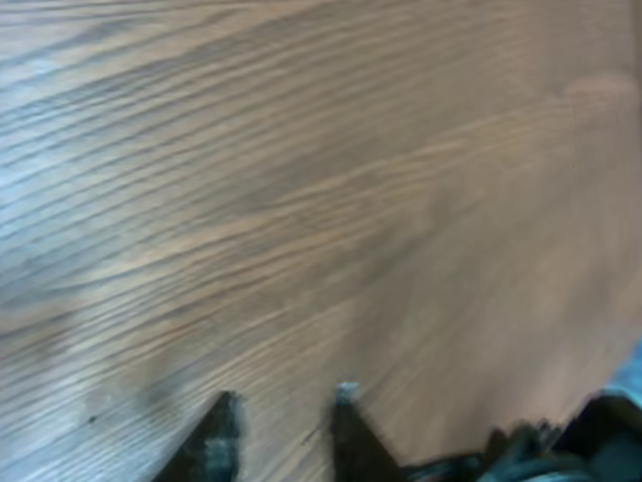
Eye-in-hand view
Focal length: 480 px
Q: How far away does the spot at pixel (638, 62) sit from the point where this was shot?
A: ~74.3 centimetres.
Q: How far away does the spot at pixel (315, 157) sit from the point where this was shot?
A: ~33.6 centimetres.
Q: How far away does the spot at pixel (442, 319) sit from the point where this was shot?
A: ~44.1 centimetres.
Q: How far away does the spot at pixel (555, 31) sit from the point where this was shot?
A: ~57.1 centimetres.
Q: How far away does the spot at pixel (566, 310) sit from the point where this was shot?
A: ~61.1 centimetres.
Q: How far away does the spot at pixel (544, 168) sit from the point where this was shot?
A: ~56.1 centimetres.
